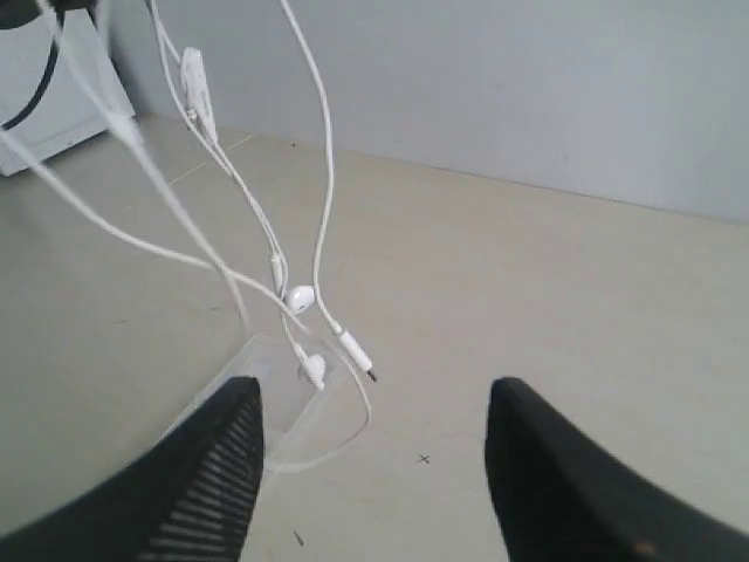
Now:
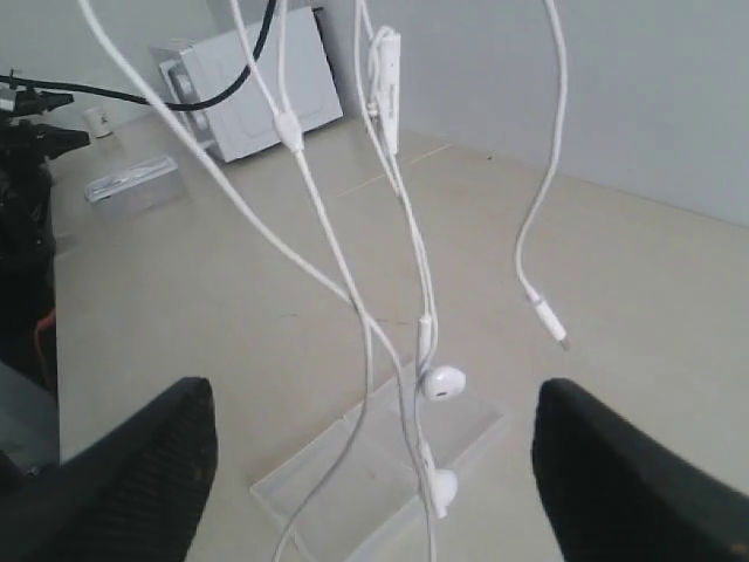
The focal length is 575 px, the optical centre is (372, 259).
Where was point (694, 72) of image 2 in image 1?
[450, 55]
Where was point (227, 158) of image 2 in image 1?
[7, 172]
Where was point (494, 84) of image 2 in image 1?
[287, 75]
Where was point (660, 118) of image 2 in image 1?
[431, 96]
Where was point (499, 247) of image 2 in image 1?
[316, 223]
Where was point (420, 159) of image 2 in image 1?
[227, 152]
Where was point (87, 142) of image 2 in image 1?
out of view
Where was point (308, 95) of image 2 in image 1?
[93, 96]
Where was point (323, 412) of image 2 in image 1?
[173, 400]
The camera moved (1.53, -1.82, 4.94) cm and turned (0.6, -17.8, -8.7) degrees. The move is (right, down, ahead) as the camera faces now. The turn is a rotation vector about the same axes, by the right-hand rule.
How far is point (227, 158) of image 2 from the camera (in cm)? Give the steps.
In image 1: (7, 172)
Lens distortion: small
With the camera's turn undone = (7, 172) rotated by (-0.6, 17.8, 8.7) degrees = (236, 154)
Shift in x = 236 − 227 = 9 px, too small to triangulate
Depth ≈ 126.0 cm
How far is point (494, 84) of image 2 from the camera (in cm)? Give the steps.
In image 1: (287, 75)
Lens distortion: small
With the camera's turn undone = (287, 75) rotated by (-0.6, 17.8, 8.7) degrees = (495, 83)
Shift in x = 495 − 494 = 1 px, too small to triangulate
Depth ≈ 86.1 cm
